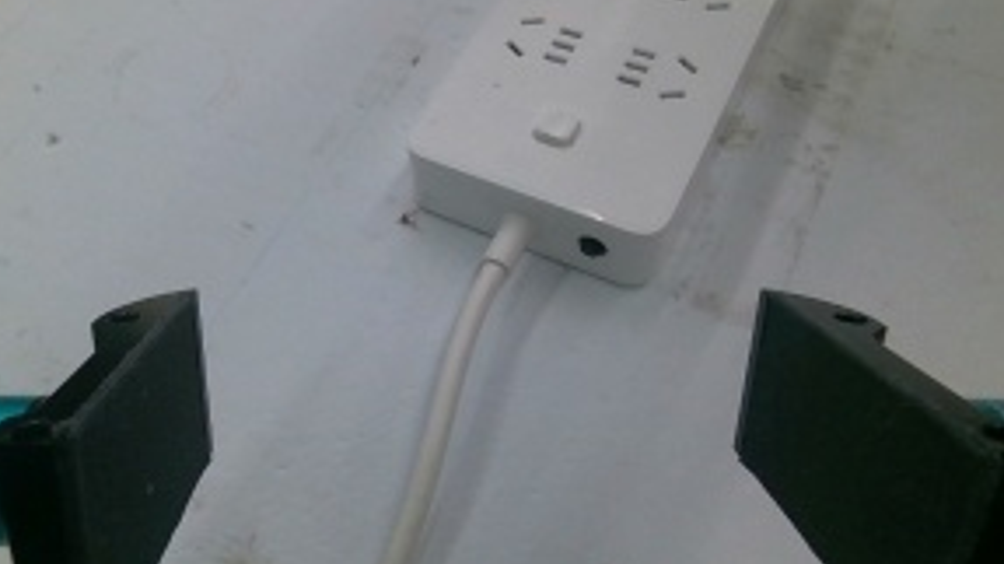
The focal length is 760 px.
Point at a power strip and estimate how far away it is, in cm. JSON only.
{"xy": [561, 134], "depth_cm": 23.1}
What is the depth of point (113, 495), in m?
0.079
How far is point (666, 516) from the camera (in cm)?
20.7
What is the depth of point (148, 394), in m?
0.088
